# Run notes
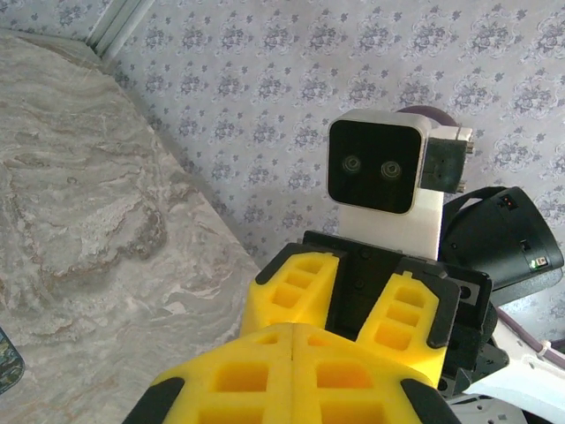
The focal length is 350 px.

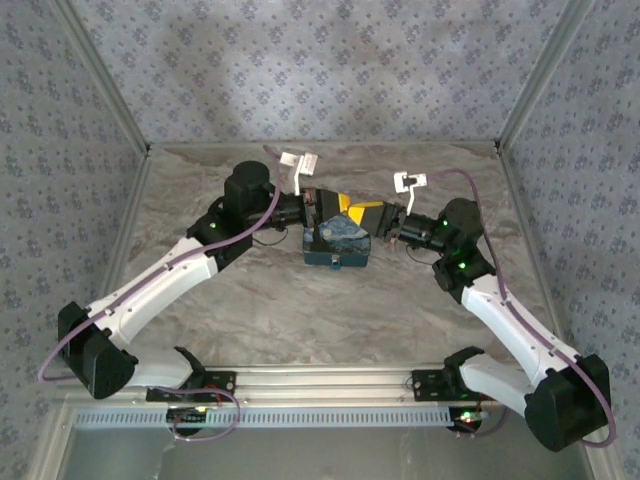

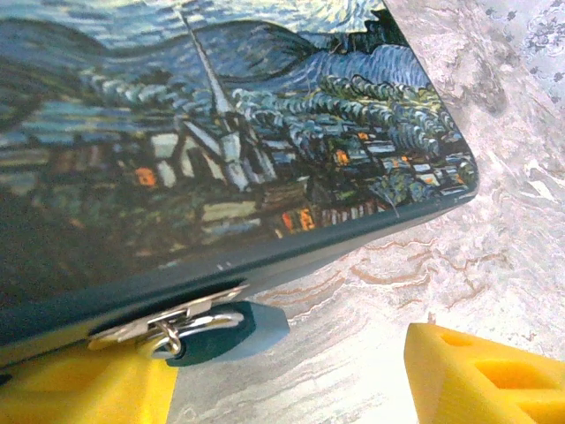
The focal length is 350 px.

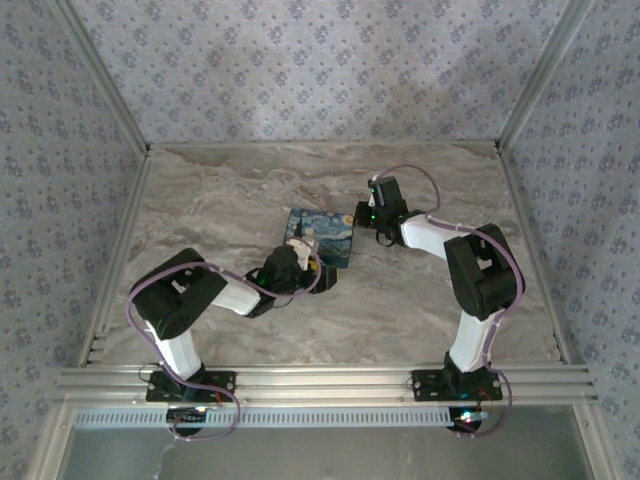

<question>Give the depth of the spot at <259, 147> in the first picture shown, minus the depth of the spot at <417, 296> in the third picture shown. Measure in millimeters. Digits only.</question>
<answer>531</answer>
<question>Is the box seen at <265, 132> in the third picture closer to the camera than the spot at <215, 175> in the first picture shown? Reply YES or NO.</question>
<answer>YES.</answer>
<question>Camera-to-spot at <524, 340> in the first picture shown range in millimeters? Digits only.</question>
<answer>307</answer>
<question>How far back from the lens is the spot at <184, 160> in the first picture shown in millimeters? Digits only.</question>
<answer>767</answer>
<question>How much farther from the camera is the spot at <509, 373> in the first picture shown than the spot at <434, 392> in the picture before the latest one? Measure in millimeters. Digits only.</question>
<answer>211</answer>
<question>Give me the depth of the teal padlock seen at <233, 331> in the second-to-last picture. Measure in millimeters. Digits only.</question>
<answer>75</answer>
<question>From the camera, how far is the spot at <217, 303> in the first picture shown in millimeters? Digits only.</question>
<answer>576</answer>
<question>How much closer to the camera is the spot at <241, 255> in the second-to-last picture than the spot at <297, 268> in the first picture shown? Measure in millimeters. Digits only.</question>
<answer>100</answer>
